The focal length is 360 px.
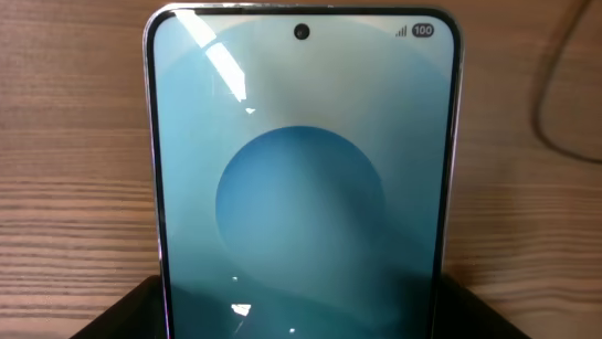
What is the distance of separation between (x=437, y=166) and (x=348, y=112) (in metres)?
0.025

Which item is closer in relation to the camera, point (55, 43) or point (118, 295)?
point (55, 43)

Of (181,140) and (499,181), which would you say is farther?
(499,181)

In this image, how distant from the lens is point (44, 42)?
218mm

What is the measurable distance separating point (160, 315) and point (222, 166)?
0.135 feet

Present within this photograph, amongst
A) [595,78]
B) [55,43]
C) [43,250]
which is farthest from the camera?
[595,78]

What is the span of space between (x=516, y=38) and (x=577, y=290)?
29.0cm

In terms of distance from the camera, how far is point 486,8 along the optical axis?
0.283 metres

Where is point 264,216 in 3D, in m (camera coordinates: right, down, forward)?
(-0.009, 0.012, 0.089)

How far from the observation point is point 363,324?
9.6 centimetres

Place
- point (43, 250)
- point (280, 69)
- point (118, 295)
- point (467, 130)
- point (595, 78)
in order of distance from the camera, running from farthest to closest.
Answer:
point (595, 78)
point (467, 130)
point (118, 295)
point (43, 250)
point (280, 69)

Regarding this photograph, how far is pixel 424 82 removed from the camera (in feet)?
0.269

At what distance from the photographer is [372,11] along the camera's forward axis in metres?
0.080

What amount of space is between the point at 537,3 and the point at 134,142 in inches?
13.21

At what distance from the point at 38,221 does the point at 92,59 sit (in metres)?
0.116

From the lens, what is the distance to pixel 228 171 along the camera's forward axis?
0.285 ft

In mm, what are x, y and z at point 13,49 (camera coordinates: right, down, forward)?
(-175, -73, 215)

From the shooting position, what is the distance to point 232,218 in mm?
89

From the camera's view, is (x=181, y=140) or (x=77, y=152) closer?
(x=181, y=140)

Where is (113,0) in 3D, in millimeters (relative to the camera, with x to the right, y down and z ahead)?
(-117, -106, 221)

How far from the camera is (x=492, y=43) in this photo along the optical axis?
29.2 cm

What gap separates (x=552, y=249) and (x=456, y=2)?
0.880 feet

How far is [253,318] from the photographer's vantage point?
95 millimetres
